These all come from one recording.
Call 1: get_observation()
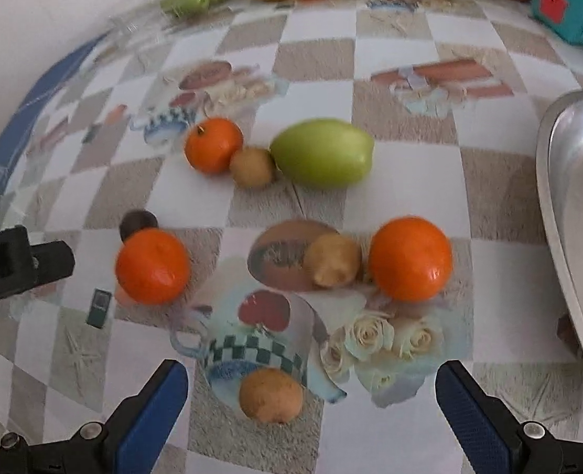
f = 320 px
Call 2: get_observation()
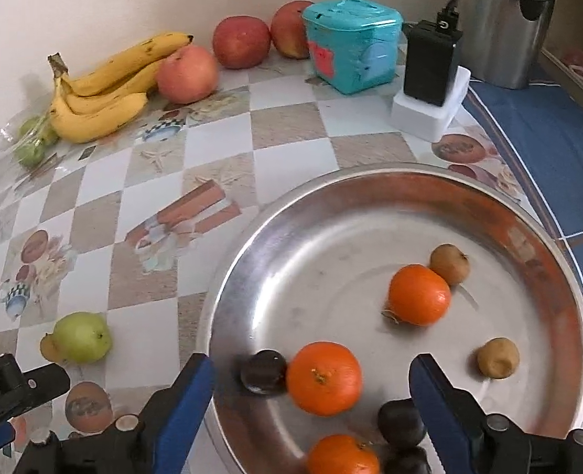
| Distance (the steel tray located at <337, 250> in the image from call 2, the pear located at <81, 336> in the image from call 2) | 187 millimetres |
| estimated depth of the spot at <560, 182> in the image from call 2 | 220 millimetres |
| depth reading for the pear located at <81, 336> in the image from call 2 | 177 millimetres |
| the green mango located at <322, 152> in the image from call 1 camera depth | 148 millimetres |
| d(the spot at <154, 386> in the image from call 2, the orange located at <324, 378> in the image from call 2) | 120 millimetres |
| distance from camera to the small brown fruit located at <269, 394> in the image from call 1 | 115 millimetres |
